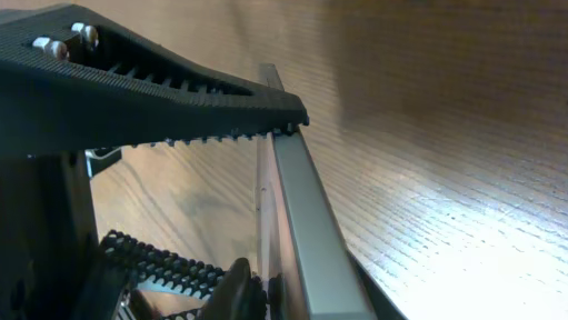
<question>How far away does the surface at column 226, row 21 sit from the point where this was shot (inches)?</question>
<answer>~12.8 in</answer>
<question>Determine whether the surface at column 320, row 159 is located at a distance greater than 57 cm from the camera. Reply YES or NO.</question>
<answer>NO</answer>
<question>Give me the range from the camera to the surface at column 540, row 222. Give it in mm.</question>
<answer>~161 mm</answer>
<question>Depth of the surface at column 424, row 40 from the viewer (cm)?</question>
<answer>~19.5 cm</answer>
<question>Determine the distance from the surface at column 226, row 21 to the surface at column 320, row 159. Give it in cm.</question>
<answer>~16.6 cm</answer>
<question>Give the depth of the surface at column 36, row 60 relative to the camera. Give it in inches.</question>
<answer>~2.6 in</answer>
